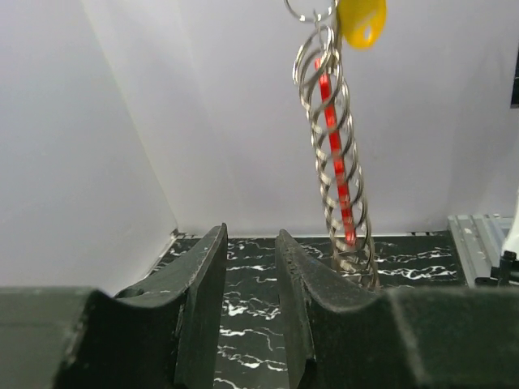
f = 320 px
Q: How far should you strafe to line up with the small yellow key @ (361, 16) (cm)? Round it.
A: 4 centimeters to the right.
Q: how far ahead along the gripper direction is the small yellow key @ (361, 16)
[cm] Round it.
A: 6 centimeters.
